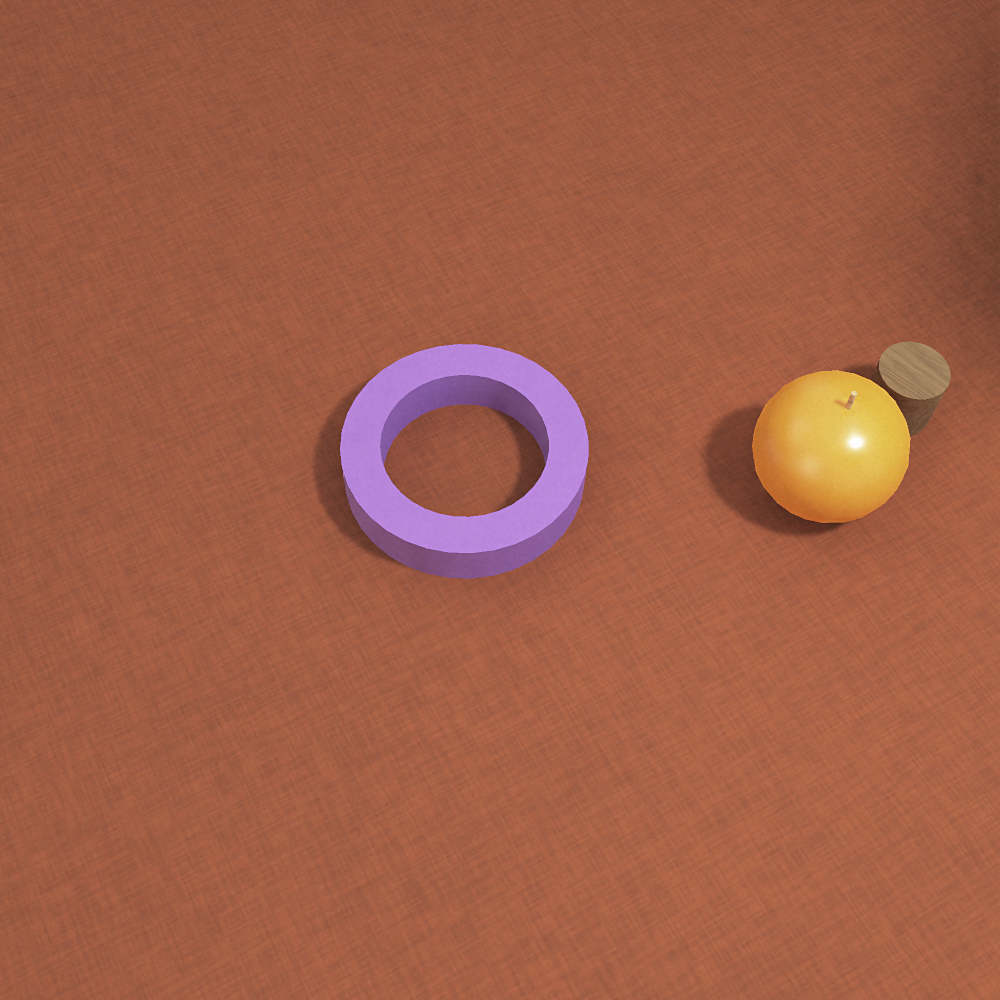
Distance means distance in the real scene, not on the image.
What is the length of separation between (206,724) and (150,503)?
11.2 cm

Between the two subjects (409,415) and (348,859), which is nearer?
(348,859)

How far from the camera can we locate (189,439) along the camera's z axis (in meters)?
0.60

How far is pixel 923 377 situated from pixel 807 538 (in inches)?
3.65

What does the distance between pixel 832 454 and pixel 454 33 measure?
37.0 centimetres

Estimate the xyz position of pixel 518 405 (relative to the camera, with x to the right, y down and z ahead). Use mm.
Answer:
(9, -44, 601)

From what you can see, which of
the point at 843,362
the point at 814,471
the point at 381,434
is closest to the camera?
the point at 814,471

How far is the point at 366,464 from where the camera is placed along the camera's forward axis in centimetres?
57.0

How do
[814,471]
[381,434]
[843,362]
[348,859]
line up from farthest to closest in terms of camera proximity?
1. [843,362]
2. [381,434]
3. [814,471]
4. [348,859]

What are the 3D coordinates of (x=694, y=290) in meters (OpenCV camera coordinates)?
(0.099, -0.107, 0.655)

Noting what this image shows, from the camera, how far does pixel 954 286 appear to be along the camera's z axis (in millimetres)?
659

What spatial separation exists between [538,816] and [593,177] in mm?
352

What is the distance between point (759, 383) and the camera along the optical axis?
0.63 m

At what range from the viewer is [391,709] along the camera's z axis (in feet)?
1.76

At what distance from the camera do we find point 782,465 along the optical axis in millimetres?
550

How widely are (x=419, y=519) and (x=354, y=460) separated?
42 mm

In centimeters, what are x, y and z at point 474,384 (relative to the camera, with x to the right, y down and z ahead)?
(-1.2, -5.4, 60.2)

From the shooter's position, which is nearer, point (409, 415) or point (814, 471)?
point (814, 471)

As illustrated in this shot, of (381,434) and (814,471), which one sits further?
(381,434)

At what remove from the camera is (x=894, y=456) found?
0.54m

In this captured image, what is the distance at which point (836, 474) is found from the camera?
0.54 metres

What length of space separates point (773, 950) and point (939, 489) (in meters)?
0.23

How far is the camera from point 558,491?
1.852 ft
